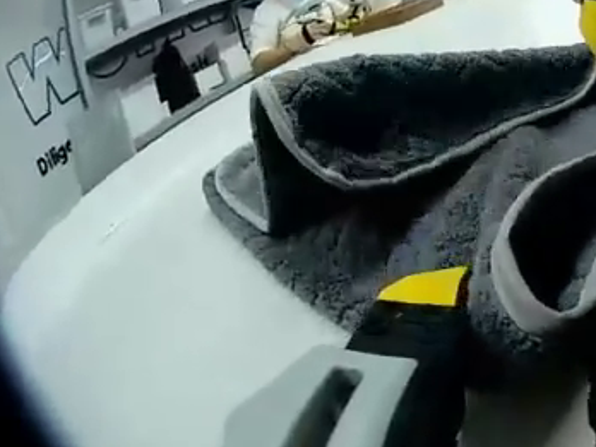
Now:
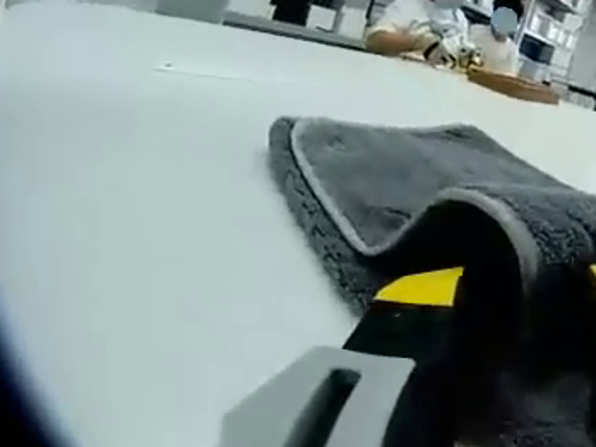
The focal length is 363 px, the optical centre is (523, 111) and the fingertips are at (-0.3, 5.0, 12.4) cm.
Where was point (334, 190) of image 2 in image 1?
[256, 203]
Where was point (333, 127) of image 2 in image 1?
[246, 151]
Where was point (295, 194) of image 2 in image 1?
[237, 231]
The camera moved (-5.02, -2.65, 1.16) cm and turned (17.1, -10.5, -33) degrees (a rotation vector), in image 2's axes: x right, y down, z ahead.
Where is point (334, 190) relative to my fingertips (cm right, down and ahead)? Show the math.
In image 1: (256, 203)
Lens distortion: too large to triangulate
Depth by eye ≈ 19.8 cm
Right of the camera ≈ -11.6 cm
Down from the camera ≈ 4.9 cm
Offset = (right, down, depth) − fingertips = (-11.6, 4.9, 19.8) − (-0.3, 5.0, 12.4) = (-11.3, -0.1, 7.4) cm
Between the fingers? no
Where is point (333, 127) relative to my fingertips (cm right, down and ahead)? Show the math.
In image 1: (246, 151)
Lens distortion: too large to triangulate
Depth by eye ≈ 27.1 cm
Right of the camera ≈ -15.8 cm
Down from the camera ≈ 1.3 cm
Offset = (right, down, depth) − fingertips = (-15.8, 1.3, 27.1) − (-0.3, 5.0, 12.4) = (-15.5, -3.7, 14.7) cm
Between the fingers? no
